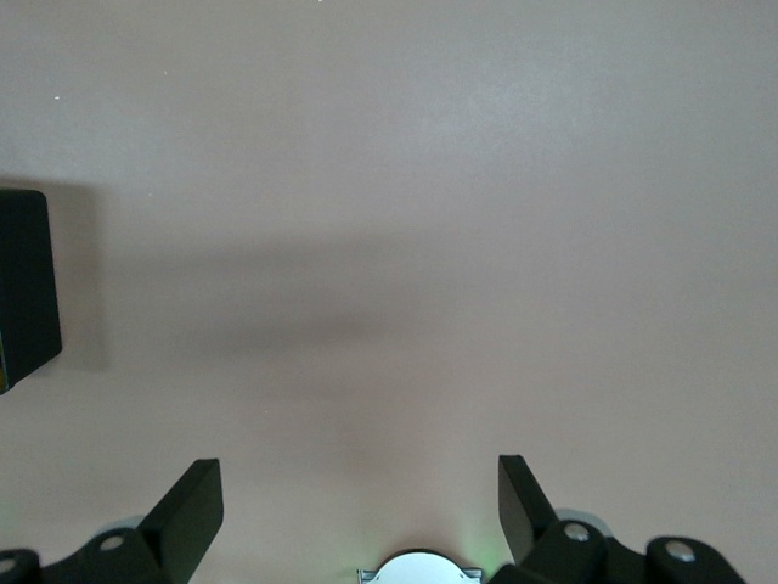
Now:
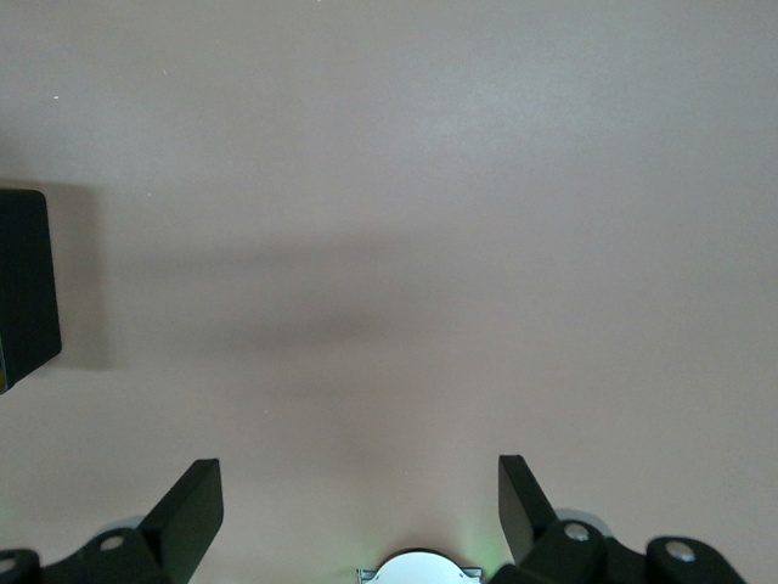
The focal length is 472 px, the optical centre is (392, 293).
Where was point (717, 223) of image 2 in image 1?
[717, 223]
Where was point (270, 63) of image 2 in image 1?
[271, 64]
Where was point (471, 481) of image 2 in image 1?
[471, 481]
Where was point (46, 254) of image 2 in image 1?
[47, 255]
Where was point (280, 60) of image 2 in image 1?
[281, 60]
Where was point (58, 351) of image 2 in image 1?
[59, 351]
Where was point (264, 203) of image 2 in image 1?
[265, 204]
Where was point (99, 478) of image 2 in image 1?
[98, 479]
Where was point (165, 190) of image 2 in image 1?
[166, 190]
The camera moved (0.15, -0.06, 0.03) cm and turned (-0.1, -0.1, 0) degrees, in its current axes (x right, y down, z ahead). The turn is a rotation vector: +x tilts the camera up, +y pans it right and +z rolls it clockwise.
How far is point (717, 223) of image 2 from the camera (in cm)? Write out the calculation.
Match in image 1: (717, 223)
Lens distortion: small
Corrected for the turn = (717, 223) rotated by (0.1, 0.1, 0) degrees = (718, 222)
Parallax in x = 718 - 717 = 1 px, too small to triangulate
Depth by eye ~ 55.3 cm
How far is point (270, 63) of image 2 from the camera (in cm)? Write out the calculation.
Match in image 1: (271, 64)
Lens distortion: small
Corrected for the turn = (271, 64) rotated by (0.1, 0.1, 0) degrees = (272, 63)
Parallax in x = 272 - 270 = 2 px, too small to triangulate
Depth by eye ~ 53.5 cm
